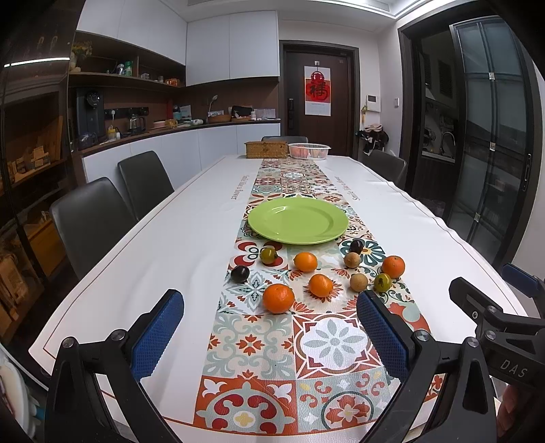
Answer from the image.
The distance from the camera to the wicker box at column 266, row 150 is 122.4 centimeters.
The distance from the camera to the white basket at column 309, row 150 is 119.3 centimeters.
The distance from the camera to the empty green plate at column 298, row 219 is 48.4 centimeters.
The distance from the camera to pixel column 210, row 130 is 201.9 centimeters.
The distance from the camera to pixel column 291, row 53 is 193.5 centimeters.
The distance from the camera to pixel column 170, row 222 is 50.5 centimeters.
